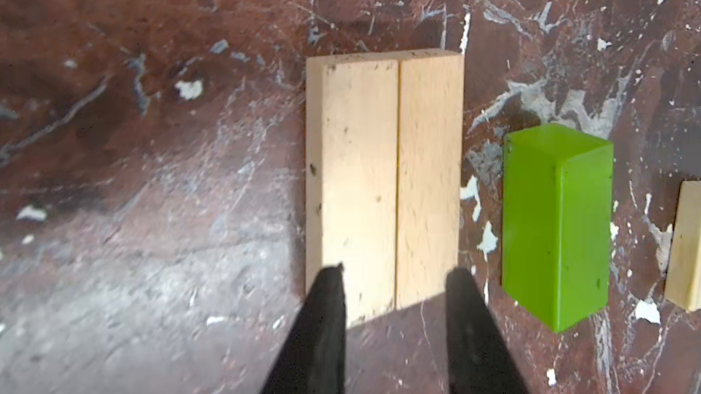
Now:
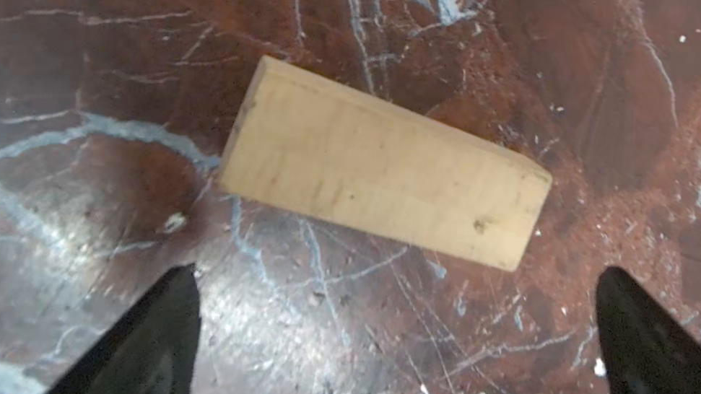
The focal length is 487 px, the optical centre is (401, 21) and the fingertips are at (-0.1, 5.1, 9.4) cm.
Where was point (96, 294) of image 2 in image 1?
out of view
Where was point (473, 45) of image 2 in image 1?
out of view
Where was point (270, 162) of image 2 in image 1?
out of view
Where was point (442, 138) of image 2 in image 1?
out of view
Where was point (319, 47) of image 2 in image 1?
out of view
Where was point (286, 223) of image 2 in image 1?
out of view
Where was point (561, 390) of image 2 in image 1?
[150, 140]
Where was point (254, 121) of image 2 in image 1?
out of view
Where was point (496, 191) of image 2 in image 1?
out of view
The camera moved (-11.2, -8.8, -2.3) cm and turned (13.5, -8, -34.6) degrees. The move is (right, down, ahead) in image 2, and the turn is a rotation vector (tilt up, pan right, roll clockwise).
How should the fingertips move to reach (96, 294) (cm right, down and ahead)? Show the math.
Match in image 1: out of view, so can't triangulate
Depth by eye ≈ 10.4 cm
Right of the camera ≈ -6.5 cm
Down from the camera ≈ 5.5 cm
From the fingertips = (right, down, depth) − fingertips = (-6.5, 5.5, 10.4) − (-0.1, 5.1, 9.4) = (-6.4, 0.4, 1.0) cm
Is that point where the fingertips would close? no
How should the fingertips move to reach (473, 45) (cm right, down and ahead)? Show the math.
Match in image 1: out of view, so can't triangulate
Depth by eye ≈ 12.6 cm
Right of the camera = (x − centre x) × depth / focal length = (473 − 401) × 12.6 / 487 = 1.9 cm
Down from the camera = (y − centre y) × depth / focal length = (45 − 21) × 12.6 / 487 = 0.6 cm
From the fingertips = (right, down, depth) − fingertips = (1.9, 0.6, 12.6) − (-0.1, 5.1, 9.4) = (2.0, -4.5, 3.2) cm
Is that point where the fingertips would close? no
